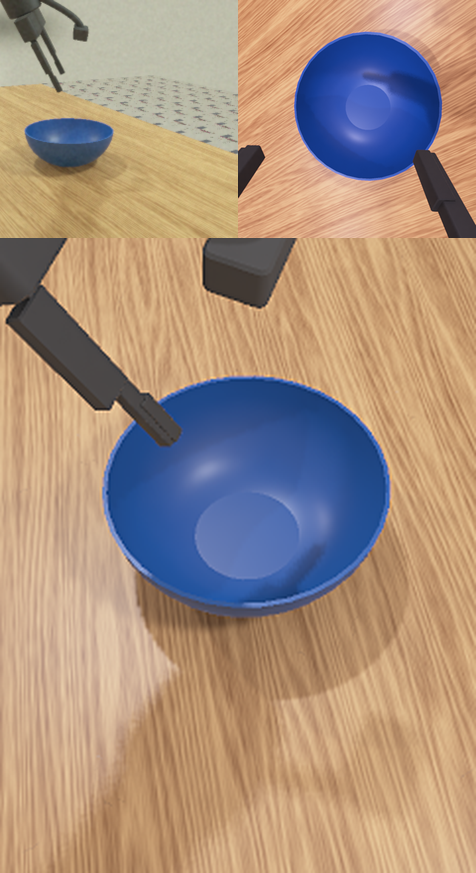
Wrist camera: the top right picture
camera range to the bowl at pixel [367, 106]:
27 cm
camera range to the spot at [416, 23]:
24 cm
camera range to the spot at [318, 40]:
28 cm
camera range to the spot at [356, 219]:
31 cm
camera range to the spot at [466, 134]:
25 cm
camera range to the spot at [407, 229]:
29 cm
